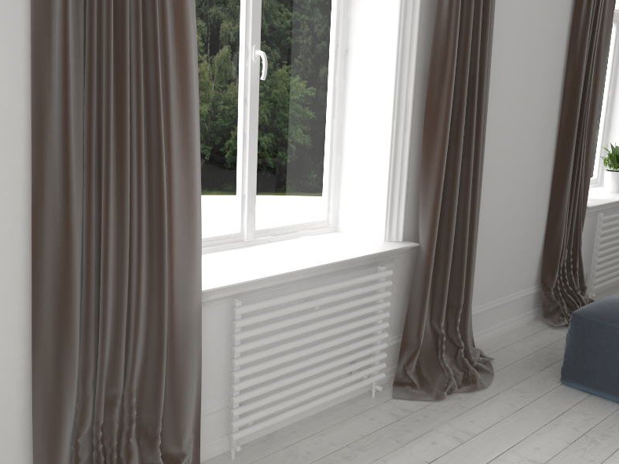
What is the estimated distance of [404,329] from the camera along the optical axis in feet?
10.6

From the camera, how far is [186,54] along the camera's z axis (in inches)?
80.6

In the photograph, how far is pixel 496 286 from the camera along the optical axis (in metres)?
3.96

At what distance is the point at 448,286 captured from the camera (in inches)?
128

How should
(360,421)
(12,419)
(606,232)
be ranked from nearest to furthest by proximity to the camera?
(12,419), (360,421), (606,232)

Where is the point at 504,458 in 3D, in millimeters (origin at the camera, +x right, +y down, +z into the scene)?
(741, 860, 2664)

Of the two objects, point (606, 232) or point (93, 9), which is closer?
point (93, 9)

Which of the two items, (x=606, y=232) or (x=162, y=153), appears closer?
(x=162, y=153)

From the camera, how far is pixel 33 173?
1.87 metres

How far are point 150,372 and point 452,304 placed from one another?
66.4 inches

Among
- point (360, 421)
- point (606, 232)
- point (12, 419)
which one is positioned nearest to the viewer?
point (12, 419)

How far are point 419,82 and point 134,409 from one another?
6.14 feet

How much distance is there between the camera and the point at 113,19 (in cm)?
188

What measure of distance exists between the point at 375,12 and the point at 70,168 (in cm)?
173

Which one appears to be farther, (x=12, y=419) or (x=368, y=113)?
(x=368, y=113)

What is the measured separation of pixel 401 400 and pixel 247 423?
2.86ft

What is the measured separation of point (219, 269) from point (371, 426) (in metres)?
0.93

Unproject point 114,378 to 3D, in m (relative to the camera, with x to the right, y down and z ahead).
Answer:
(-0.59, 0.44, 2.07)

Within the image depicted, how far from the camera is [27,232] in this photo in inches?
75.4

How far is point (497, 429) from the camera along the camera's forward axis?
114 inches

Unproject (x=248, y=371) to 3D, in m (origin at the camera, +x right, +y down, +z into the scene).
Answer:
(-0.22, 0.50, 2.48)

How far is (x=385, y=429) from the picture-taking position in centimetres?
284

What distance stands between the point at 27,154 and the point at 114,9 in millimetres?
457
